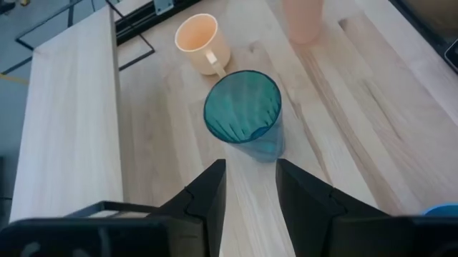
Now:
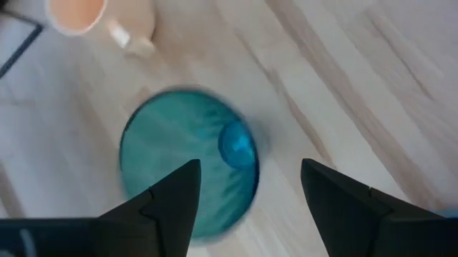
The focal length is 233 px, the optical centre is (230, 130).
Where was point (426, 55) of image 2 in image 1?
[400, 112]
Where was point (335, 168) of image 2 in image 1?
[327, 175]
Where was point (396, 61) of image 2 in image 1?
[380, 112]
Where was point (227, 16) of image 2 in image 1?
[276, 67]
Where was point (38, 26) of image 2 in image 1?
[153, 49]
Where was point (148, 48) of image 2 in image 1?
[223, 73]
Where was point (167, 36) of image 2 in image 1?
[234, 70]
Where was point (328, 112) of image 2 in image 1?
[329, 135]
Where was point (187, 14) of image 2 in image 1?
[250, 61]
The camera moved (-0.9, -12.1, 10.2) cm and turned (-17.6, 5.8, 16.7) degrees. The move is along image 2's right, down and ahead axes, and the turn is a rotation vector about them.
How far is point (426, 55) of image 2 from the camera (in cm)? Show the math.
In image 1: (400, 112)
Lens distortion: small
With the camera's turn undone = (400, 112) rotated by (17.6, -5.8, -16.7) degrees = (359, -8)
Disparity in x = 359 − 426 = -67 px
Pixels from centre = 359 − 230 = 129 px
Depth = (focal length × move right − pixels from centre × move ahead) ÷ disparity = (233 × (-0.9) − 129 × 10.2) ÷ (-67) = (-209.7 − 1315.8) ÷ (-67) = -1525.5 ÷ (-67) = 22.8 cm
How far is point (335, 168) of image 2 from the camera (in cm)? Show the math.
In image 1: (327, 175)
Lens distortion: small
With the camera's turn undone = (327, 175) rotated by (17.6, -5.8, -16.7) degrees = (299, 78)
Disparity in y = 78 − 168 = -90 px
Pixels from centre = 78 − 130 = -52 px
Depth = (focal length × move down − pixels from centre × move ahead) ÷ disparity = (233 × (-12.1) − (-52) × 10.2) ÷ (-90) = (-2819.3 − (-530.4)) ÷ (-90) = -2288.9 ÷ (-90) = 25.4 cm
